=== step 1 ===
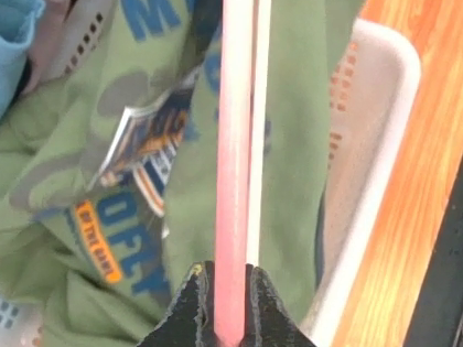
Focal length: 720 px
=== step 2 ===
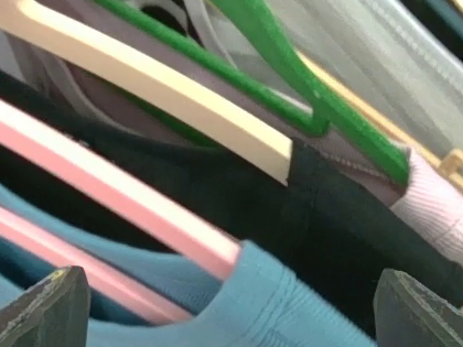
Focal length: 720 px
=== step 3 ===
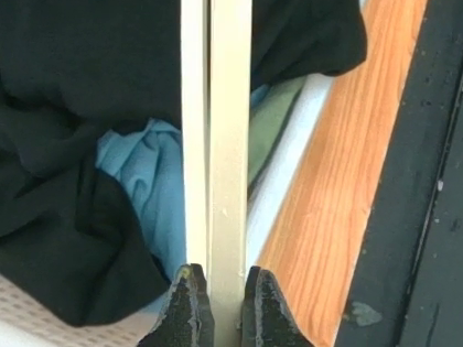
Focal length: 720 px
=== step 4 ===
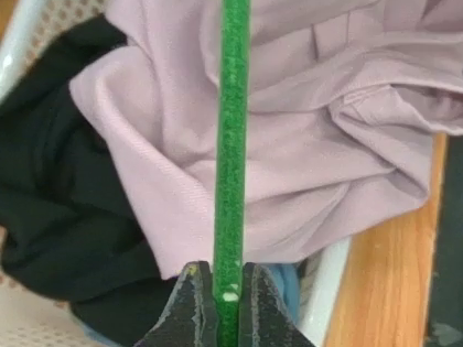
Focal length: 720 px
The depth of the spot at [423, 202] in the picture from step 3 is 49.1 cm.
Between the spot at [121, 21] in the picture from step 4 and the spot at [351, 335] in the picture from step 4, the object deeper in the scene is the spot at [351, 335] in the picture from step 4.
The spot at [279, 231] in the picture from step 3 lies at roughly 48.7 cm from the camera.
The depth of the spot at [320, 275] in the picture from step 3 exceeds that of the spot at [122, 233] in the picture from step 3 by 8.8 cm.
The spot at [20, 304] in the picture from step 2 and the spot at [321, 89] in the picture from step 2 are 17.2 cm apart.
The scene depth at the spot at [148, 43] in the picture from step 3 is 36.7 cm.
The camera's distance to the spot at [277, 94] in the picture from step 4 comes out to 37.3 cm.
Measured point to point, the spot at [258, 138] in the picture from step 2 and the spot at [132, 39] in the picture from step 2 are 11.4 cm apart.
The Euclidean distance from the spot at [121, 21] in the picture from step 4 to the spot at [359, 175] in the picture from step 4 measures 15.7 cm.
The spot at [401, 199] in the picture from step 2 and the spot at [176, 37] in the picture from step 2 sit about 12.3 cm from each other.
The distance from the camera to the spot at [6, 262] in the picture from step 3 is 40.4 cm.
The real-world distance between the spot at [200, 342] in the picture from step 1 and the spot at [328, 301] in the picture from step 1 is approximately 35.9 cm.
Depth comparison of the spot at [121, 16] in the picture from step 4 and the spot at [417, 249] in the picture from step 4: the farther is the spot at [417, 249] in the picture from step 4.
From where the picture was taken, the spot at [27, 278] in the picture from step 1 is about 52.5 cm away.
